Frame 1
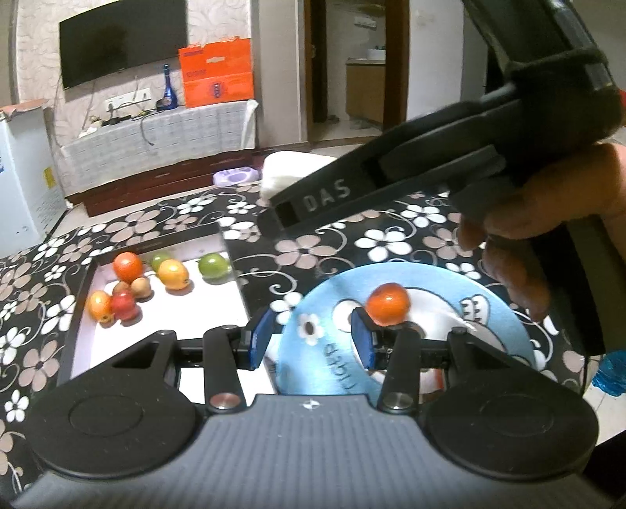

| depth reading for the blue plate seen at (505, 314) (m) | 0.22 |
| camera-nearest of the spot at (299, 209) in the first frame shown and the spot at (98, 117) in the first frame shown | spot at (299, 209) in the first frame shown |
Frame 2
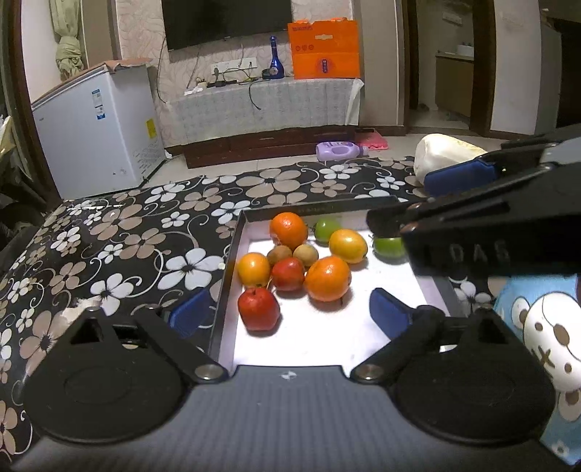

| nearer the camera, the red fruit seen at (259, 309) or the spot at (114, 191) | red fruit seen at (259, 309) |
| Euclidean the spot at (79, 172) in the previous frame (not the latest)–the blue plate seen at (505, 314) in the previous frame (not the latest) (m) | 2.01 |
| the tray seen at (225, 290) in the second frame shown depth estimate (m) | 0.21 |
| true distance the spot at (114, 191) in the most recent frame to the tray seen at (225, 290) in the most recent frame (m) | 1.86 |
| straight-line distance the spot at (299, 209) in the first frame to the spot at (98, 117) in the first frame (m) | 2.25 |
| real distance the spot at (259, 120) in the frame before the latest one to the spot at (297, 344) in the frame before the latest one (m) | 2.11 |
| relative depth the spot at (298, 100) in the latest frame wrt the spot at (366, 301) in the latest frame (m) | 1.32 |
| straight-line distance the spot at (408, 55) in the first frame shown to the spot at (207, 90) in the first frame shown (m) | 1.87 |
